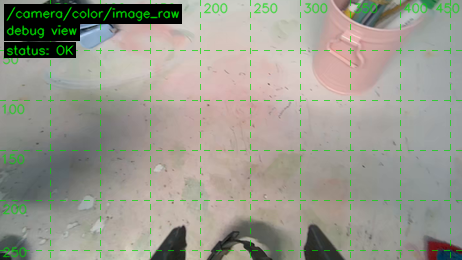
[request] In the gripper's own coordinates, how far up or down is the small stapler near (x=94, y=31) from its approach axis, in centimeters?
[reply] Roughly 2.8 centimetres up.
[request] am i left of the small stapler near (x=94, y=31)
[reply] No
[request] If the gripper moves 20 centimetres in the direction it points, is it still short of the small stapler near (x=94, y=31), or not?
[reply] Yes
